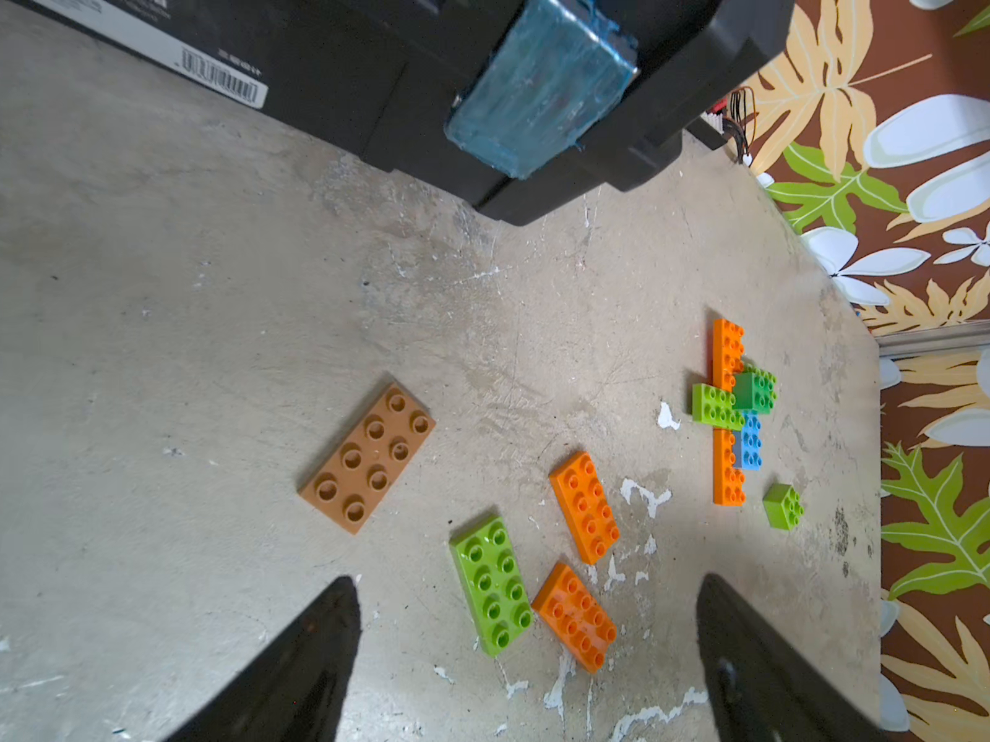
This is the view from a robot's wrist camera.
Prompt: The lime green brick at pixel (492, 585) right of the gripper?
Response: No

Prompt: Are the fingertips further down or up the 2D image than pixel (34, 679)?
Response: Up

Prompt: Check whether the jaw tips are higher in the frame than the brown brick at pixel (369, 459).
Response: No

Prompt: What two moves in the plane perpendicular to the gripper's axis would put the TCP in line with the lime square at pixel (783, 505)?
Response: Right: 25.7 centimeters / down: 22.3 centimeters

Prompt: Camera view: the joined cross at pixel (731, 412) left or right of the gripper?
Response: Right

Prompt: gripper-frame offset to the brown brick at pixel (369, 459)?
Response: Left: 7.9 centimeters / down: 4.1 centimeters / forward: 9.8 centimeters

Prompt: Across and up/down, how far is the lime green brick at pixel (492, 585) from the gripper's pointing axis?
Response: Left: 2.2 centimeters / down: 11.9 centimeters

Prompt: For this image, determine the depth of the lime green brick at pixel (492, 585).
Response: ~23.1 centimeters

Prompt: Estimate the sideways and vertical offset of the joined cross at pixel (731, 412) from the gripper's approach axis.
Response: Right: 18.0 centimeters / down: 11.7 centimeters

